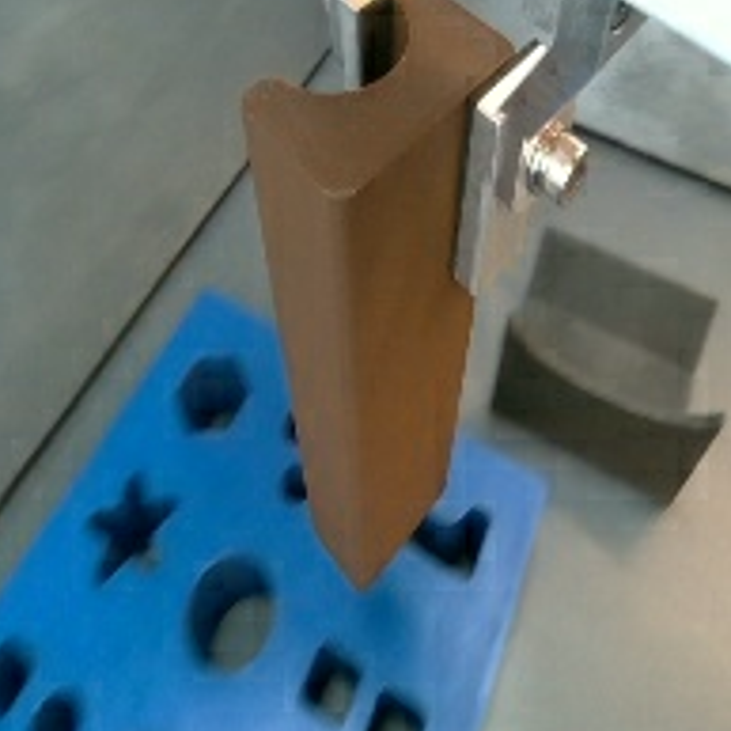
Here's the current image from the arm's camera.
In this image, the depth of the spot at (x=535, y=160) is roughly 118 millimeters.
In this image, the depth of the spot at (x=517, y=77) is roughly 117 millimeters.
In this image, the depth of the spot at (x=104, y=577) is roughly 312 millimeters.
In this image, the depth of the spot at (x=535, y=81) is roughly 113 millimeters.
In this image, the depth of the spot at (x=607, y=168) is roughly 486 millimeters.
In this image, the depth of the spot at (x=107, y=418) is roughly 402 millimeters.
